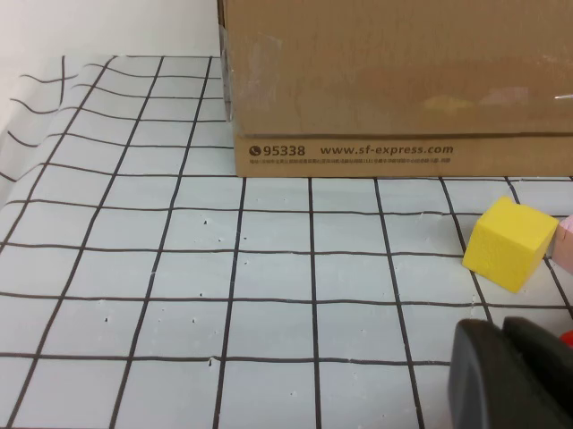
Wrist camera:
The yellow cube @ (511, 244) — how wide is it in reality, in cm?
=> 4.4 centimetres
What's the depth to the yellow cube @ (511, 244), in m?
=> 0.325 metres
